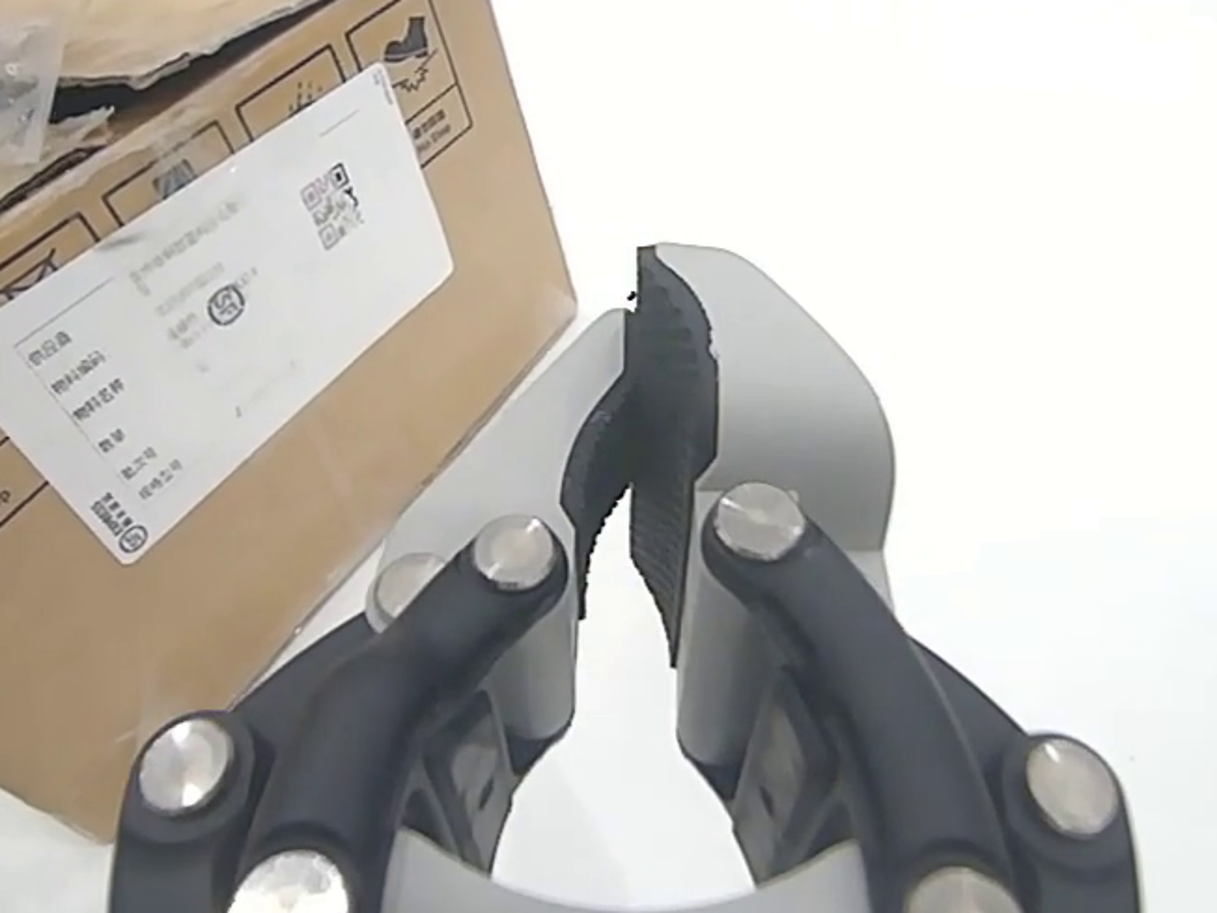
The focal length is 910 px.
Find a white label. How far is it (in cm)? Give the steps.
Position in the image: (153, 361)
Endpoints: (32, 460), (409, 137)
Span in pixels = √((409 − 32)² + (460 − 137)²) = 496 px
Physical span ≈ 12.7 cm
Distance from the camera = focal length × physical span ÷ span in pixels = 910 × 12.7 ÷ 496 = 23.3 cm
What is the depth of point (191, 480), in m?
0.234
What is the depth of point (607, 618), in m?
0.276
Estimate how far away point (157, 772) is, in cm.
7.3
